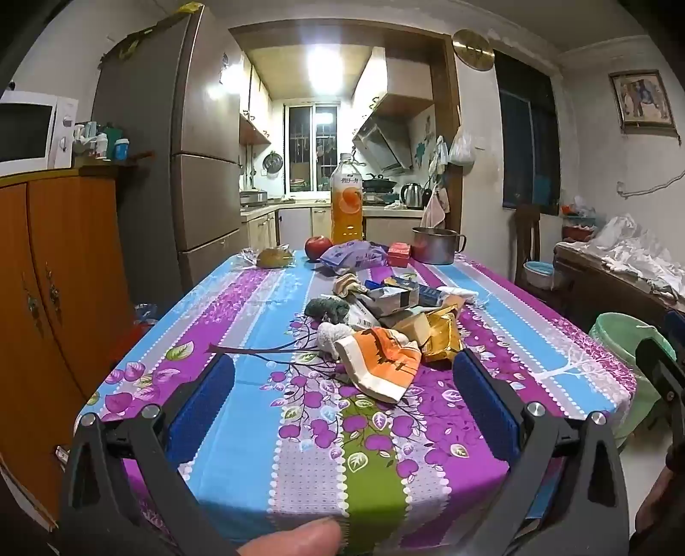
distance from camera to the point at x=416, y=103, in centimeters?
163.7 cm
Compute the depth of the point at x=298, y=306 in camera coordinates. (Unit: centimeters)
46.2 cm
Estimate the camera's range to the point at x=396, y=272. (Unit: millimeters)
644 mm
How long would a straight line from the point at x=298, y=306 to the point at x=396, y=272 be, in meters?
0.287 m
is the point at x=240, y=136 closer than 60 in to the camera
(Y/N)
N
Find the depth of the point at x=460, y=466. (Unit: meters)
0.163 m
